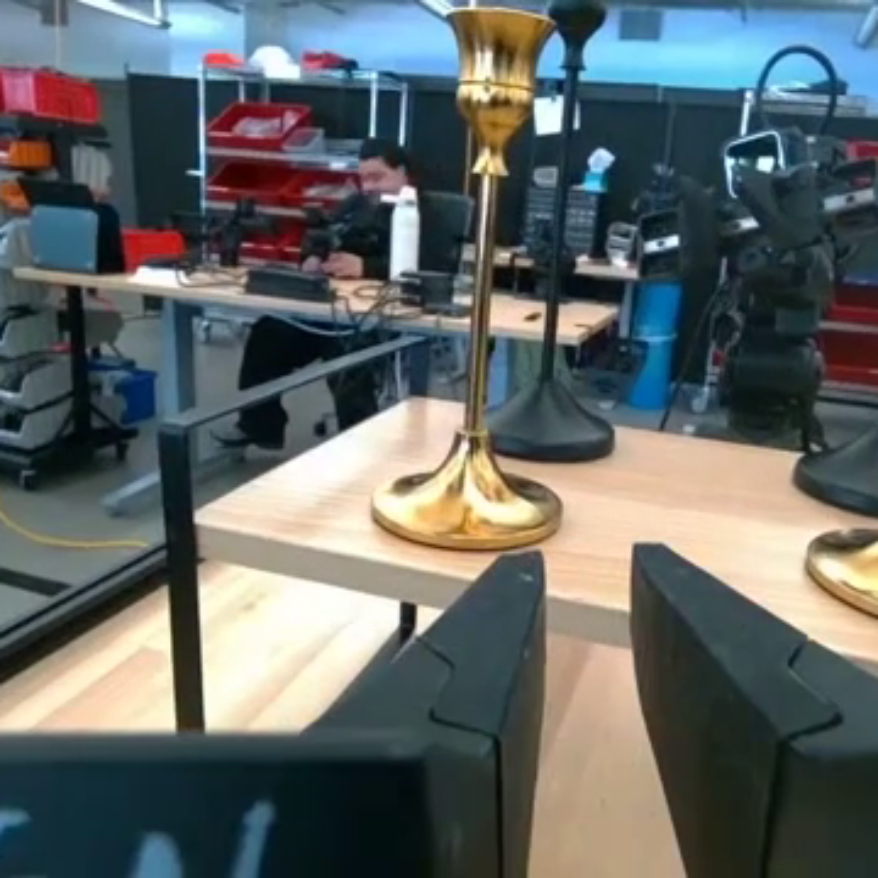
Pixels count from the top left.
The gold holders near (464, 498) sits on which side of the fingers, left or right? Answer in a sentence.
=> The answer is left.
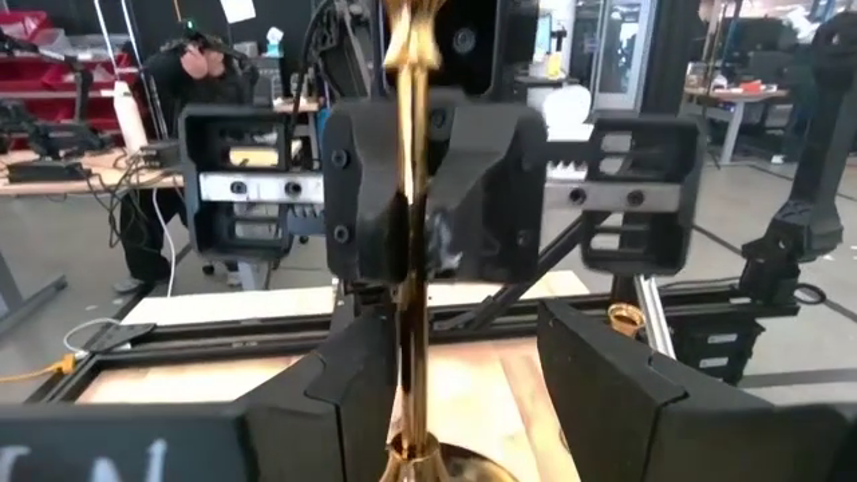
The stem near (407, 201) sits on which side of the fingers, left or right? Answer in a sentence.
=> The answer is left.
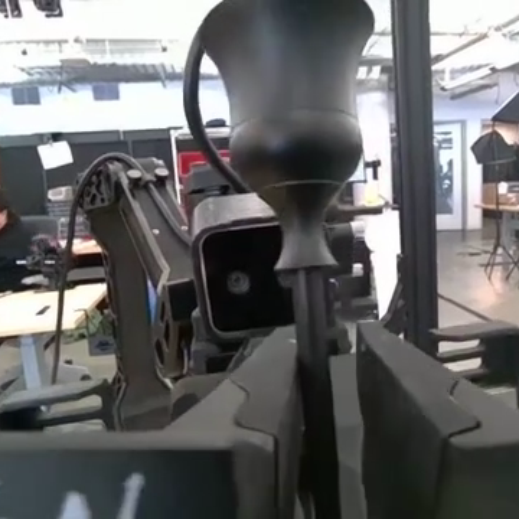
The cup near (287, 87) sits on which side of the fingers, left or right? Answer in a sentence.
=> The answer is left.
